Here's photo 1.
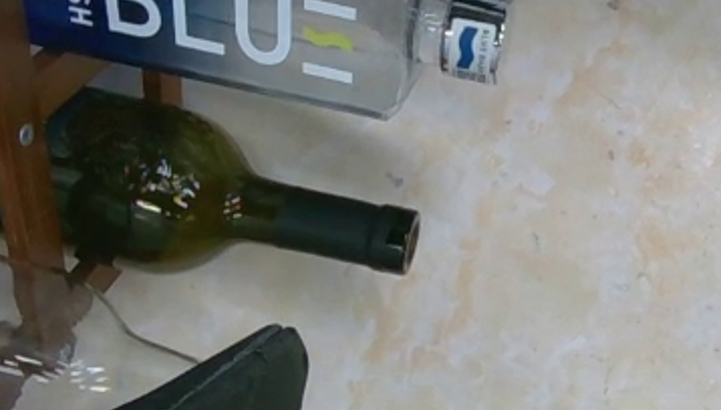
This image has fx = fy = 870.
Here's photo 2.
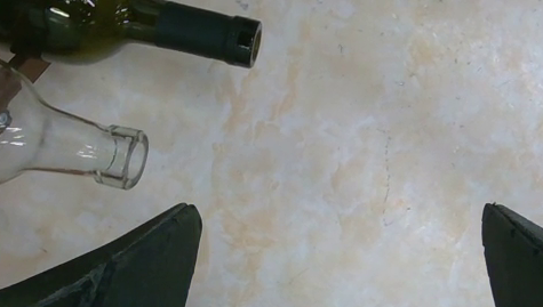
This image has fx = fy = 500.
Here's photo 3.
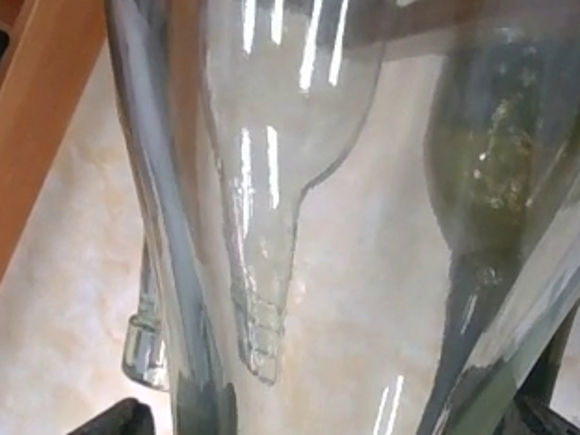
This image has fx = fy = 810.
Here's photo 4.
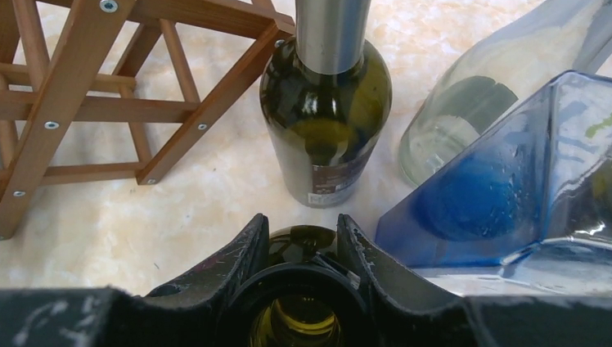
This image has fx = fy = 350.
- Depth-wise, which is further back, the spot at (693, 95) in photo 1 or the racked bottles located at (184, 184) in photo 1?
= spot at (693, 95) in photo 1
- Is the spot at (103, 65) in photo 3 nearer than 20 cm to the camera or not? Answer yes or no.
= no
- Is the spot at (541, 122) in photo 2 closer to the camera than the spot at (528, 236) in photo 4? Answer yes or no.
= no
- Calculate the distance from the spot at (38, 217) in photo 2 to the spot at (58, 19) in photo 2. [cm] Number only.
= 17.2
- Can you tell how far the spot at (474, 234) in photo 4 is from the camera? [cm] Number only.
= 12.5
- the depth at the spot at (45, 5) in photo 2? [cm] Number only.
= 28.9
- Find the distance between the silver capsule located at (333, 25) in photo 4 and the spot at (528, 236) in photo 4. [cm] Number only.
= 9.2
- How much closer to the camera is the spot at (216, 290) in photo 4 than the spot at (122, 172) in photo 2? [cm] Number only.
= 17.0
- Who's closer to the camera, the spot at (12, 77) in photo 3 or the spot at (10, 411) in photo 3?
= spot at (12, 77) in photo 3
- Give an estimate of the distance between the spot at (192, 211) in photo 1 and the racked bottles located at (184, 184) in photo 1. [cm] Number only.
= 1.1
